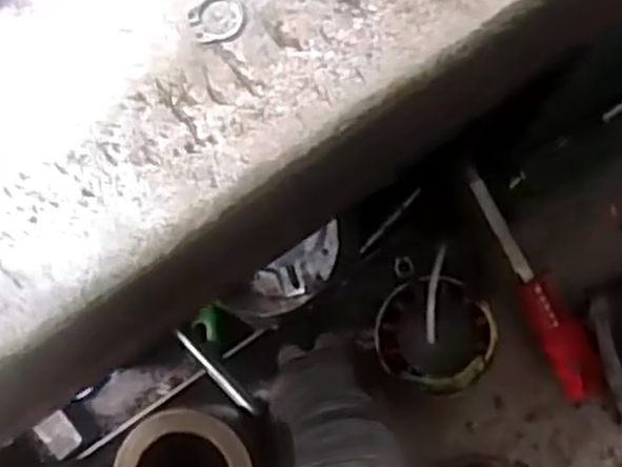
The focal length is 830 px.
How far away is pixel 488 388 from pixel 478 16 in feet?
1.52

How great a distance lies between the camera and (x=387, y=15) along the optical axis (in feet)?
0.74

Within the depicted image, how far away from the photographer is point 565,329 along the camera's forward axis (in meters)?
0.64

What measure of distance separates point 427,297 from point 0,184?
43.6 centimetres

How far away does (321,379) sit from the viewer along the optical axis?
0.57 metres

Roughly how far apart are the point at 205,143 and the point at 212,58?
24 mm

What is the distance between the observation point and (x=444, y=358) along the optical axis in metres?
0.62

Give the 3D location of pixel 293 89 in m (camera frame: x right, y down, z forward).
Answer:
(-0.005, -0.039, 0.226)

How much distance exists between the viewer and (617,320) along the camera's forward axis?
0.62 meters

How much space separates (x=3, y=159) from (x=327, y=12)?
9.9 cm

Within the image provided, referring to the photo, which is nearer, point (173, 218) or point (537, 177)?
point (173, 218)

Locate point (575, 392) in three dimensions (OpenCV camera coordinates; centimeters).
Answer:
(19.8, 11.9, 63.4)

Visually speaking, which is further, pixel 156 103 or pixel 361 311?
pixel 361 311

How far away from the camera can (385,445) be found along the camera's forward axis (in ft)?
1.80

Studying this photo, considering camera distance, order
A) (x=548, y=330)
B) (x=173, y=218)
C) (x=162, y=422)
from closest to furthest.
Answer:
(x=173, y=218), (x=162, y=422), (x=548, y=330)

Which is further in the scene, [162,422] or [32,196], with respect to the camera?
[162,422]

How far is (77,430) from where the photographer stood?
630 mm

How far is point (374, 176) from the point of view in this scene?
12.07 inches

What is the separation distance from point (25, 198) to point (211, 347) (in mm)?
411

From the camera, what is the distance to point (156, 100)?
229mm

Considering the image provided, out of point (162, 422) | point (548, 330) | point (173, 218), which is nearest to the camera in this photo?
point (173, 218)

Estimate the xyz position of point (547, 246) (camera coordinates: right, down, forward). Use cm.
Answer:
(18.8, 1.0, 66.7)

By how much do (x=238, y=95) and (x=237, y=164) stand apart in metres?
0.02
